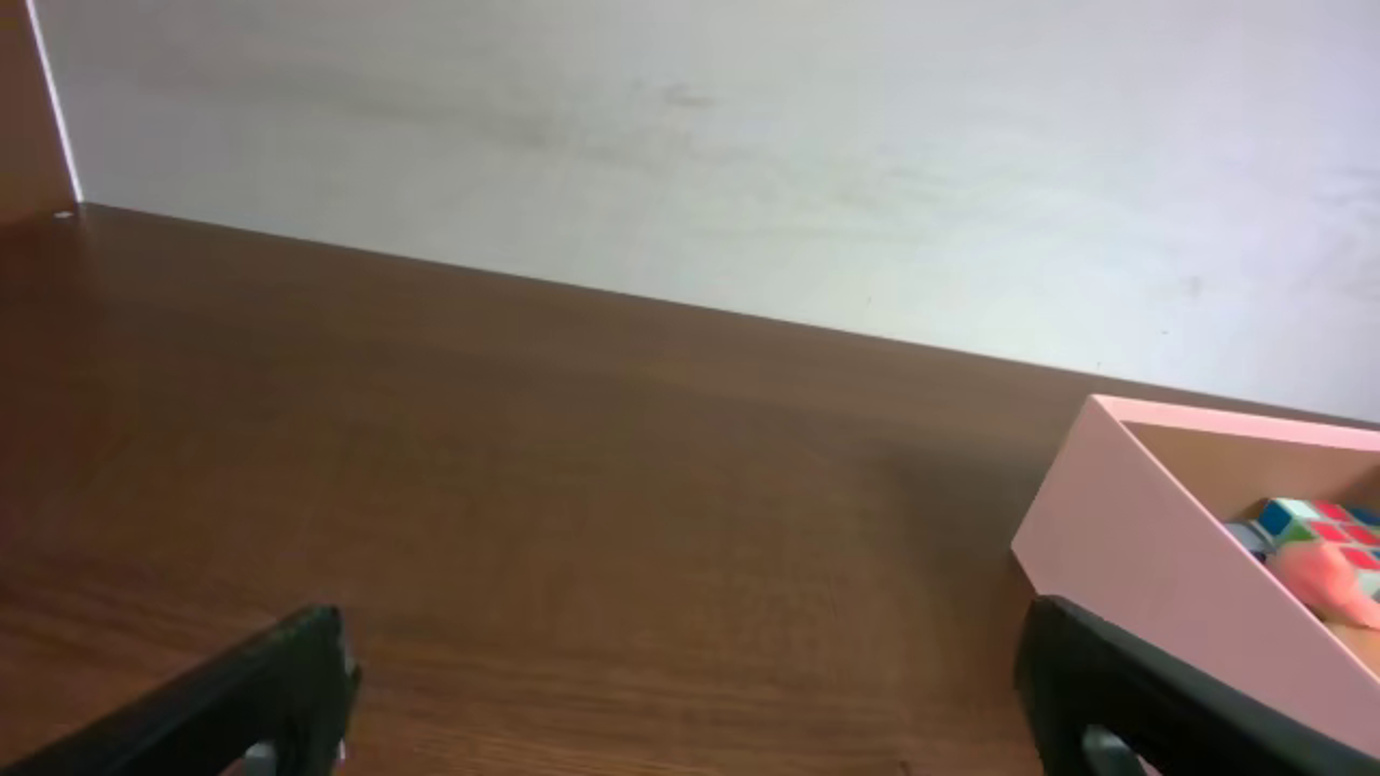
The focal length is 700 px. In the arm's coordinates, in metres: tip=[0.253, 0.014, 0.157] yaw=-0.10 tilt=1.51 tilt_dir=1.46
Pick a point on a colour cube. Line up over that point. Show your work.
Colour cube: at (1296, 520)
Spot straight below the gripper: below the picture
Offset right in the picture: about 0.337 m
Offset up in the picture: about 0.213 m
Picture right, in the arm's axes = (cos(yaw), sin(yaw)) = (cos(-0.10), sin(-0.10)) = (0.995, -0.100)
Picture up, in the arm's axes = (-sin(yaw), cos(yaw)) = (0.100, 0.995)
Move = offset right * picture right + offset up * picture up = 0.337 * (0.995, -0.100) + 0.213 * (0.100, 0.995) = (0.357, 0.178) m
Target = tip + move = (0.253, 0.014) + (0.357, 0.178) = (0.610, 0.192) m
Length of the move = sqrt(0.357^2 + 0.178^2) = 0.399 m
Lined up before the move (within 0.02 m)? 0.399 >= 0.02, so no
